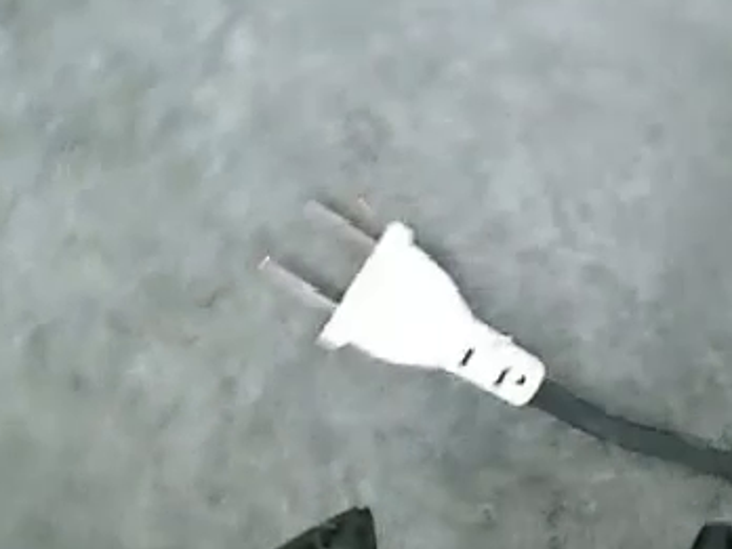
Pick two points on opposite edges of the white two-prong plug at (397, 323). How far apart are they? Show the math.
True span ≈ 2.1 cm
Opposite edges: (366, 354), (447, 275)
Span in pixels = √((447 − 366)² + (354 − 275)²) = 113 px
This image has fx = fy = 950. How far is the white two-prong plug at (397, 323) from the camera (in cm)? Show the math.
Distance from the camera = focal length × true span / span in pixels = 950 × 2.1 / 113 = 17.7 cm
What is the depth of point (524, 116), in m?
0.169
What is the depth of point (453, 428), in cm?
17.8
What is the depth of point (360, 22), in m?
0.160
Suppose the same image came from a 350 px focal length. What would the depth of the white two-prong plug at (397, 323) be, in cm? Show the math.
Distance from the camera = focal length × true span / span in pixels = 350 × 2.1 / 113 = 6.5 cm
